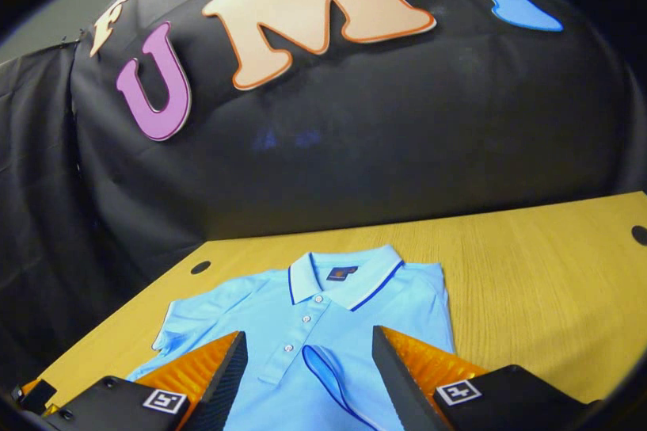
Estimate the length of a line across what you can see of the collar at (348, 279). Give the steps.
Physical span ≈ 14.4 cm
Opposite edges: (289, 285), (392, 275)
Apparent span = √((392 - 289)² + (285 - 275)²) = 103 px
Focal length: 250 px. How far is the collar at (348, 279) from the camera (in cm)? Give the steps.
Depth = focal length × physical span / apparent span = 250 × 14.4 / 103 = 35.0 cm
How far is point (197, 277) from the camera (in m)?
0.487
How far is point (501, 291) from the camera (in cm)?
21.2
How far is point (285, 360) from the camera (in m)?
0.233
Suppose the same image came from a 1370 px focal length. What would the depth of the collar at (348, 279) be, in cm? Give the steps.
Depth = focal length × physical span / apparent span = 1370 × 14.4 / 103 = 191.5 cm
